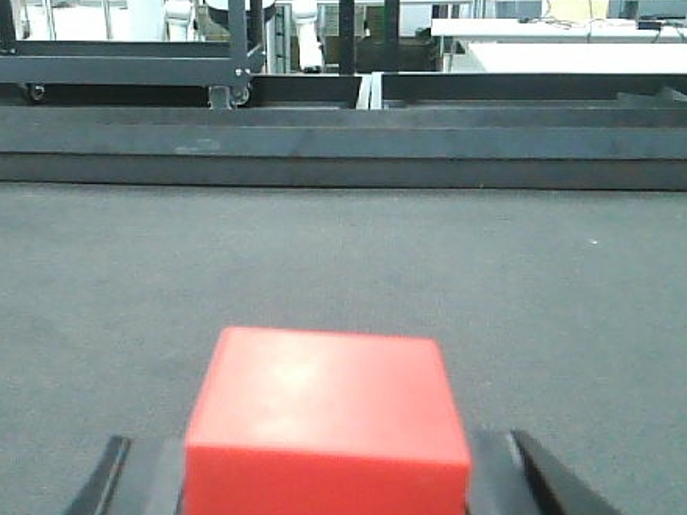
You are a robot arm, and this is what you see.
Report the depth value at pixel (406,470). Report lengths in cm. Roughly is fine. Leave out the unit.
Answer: 10
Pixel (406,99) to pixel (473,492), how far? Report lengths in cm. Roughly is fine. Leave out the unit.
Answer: 174
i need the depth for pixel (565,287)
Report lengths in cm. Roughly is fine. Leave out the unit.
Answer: 71
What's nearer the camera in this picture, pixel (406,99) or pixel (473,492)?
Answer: pixel (473,492)
